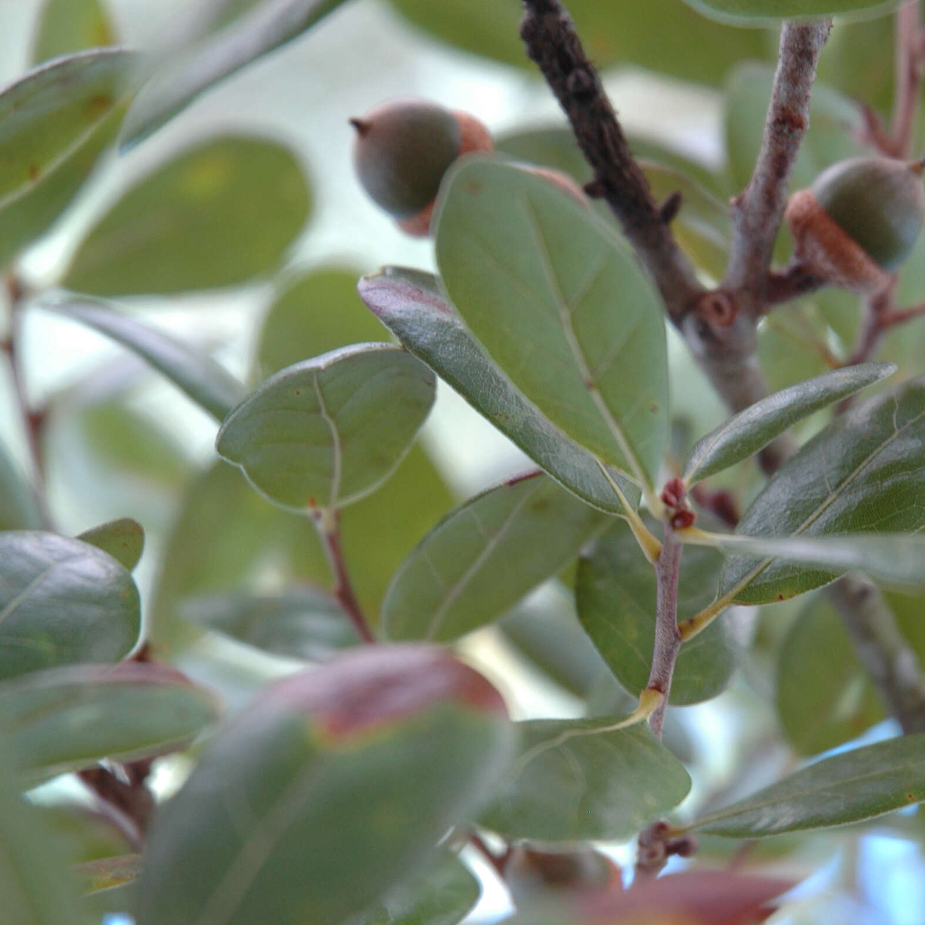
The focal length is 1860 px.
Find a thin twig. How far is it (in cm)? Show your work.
Pixel: (773, 166)
Opposite edges: (738, 310), (808, 25)
Span in the image = √((808 − 738)² + (310 − 25)²) = 293 px
Physical span ≈ 3.0 cm
Depth = focal length × physical span ÷ span in the image = 1860 × 3.0 ÷ 293 = 19.0 cm
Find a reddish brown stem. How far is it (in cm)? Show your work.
Pixel: (666, 625)
Opposite edges: (659, 738), (671, 521)
Span in the image = √((671 − 659)² + (738 − 521)²) = 217 px
Physical span ≈ 2.1 cm
Depth = focal length × physical span ÷ span in the image = 1860 × 2.1 ÷ 217 = 18.0 cm
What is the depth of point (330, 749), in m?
0.134
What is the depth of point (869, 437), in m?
0.181
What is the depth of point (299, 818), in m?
0.136
